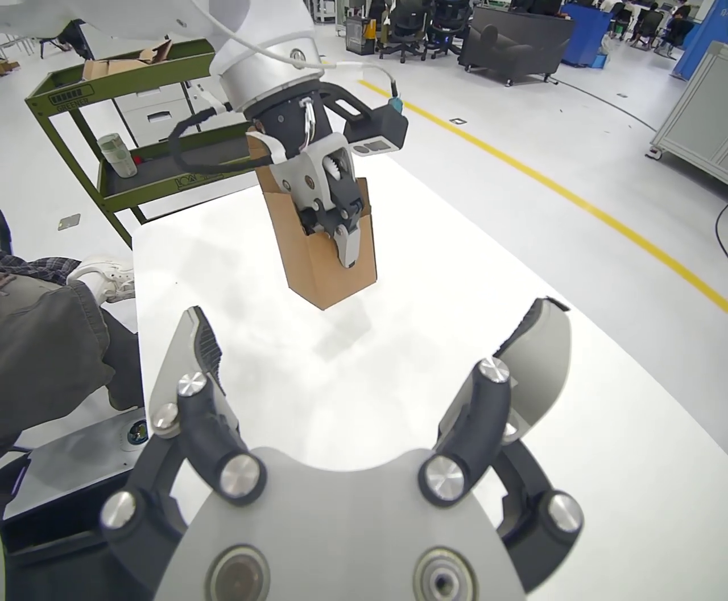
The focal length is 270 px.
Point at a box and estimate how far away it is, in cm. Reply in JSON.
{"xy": [94, 69], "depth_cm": 68.7}
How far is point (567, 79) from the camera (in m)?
3.15
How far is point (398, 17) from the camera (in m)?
3.14
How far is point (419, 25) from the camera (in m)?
3.25
